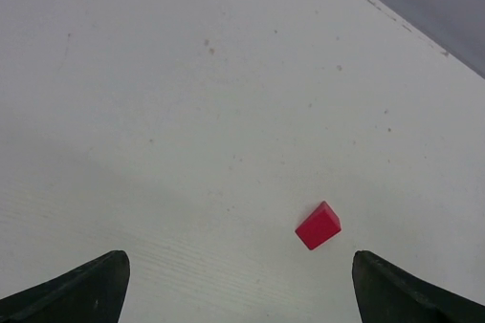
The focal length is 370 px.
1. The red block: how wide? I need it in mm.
32 mm
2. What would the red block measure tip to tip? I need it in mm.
47 mm
